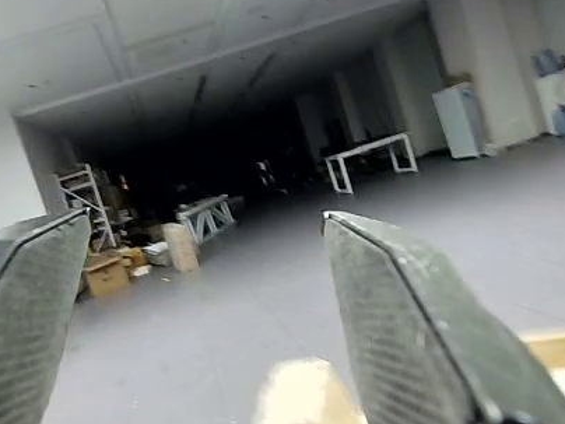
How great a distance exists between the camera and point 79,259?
88 millimetres

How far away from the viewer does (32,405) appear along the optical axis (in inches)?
2.59

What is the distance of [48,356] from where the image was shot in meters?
0.07

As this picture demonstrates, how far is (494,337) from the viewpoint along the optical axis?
0.211ft

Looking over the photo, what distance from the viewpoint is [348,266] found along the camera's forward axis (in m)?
0.09

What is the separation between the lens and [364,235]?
0.283 feet

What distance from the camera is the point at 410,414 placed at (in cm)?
7.0

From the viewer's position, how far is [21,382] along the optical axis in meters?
0.06

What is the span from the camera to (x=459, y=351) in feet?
0.20
